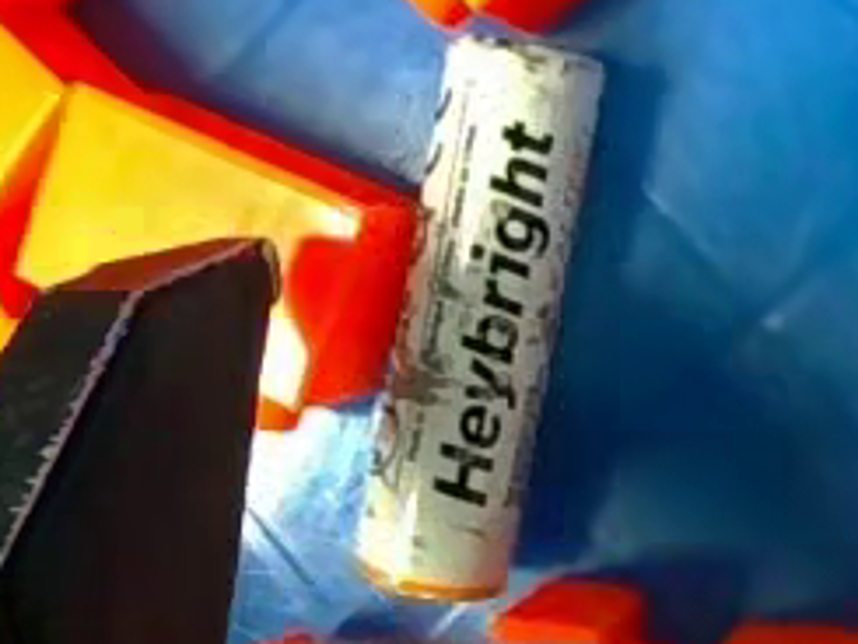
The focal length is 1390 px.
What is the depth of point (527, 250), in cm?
11.3
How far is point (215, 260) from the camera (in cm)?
9.4
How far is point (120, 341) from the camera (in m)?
0.075
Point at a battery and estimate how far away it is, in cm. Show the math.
Location: (474, 313)
Edge pixels: (425, 597), (531, 40)
Size in pixels = √((531 − 425)² + (597 − 40)²) = 567 px
True size ≈ 4.6 cm
Distance = focal length × true size ÷ size in pixels = 1390 × 4.6 ÷ 567 = 11.3 cm
